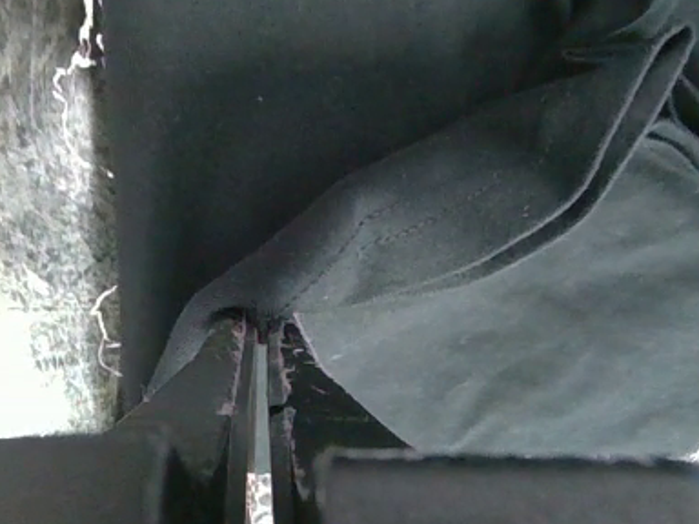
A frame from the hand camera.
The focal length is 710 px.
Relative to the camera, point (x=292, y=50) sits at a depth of 17.6 centimeters.
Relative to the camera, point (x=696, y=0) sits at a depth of 22.1 centimeters.
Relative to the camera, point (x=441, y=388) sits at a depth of 28.6 centimeters.
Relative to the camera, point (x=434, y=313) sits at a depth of 25.6 centimeters.
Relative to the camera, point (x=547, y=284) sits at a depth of 27.1 centimeters.
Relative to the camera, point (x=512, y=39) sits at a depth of 20.2 centimeters.
